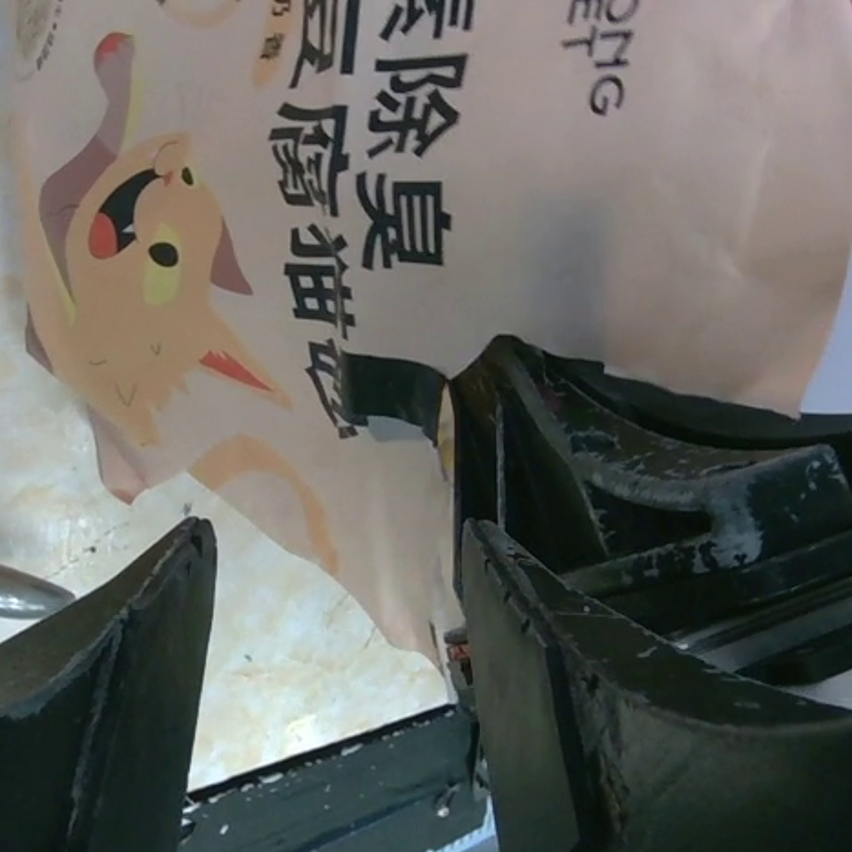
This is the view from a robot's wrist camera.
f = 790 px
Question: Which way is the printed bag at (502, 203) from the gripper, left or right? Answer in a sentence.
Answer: From the hand's current position, the printed bag at (502, 203) is to the right.

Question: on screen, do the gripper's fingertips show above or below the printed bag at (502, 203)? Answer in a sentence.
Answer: The gripper's fingertips appear below the printed bag at (502, 203) in the frame.

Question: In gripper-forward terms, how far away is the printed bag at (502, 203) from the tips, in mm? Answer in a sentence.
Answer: For the fingertips to be even with the printed bag at (502, 203), the arm must advance 63 mm.

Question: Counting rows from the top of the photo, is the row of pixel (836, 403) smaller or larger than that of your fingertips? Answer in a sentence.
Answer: The row number is smaller for pixel (836, 403).

